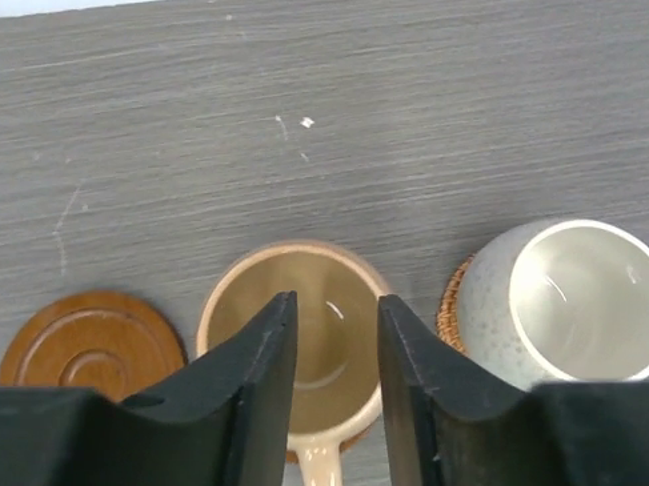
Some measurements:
| the tan-beige cup seen at (324,266) camera range | 9.9 inches. |
| distance from camera to the cream-white cup seen at (571,297) | 12.0 inches. |
| Distance (the point at (256,460), the tan-beige cup seen at (324,266)) | 6.8 inches. |
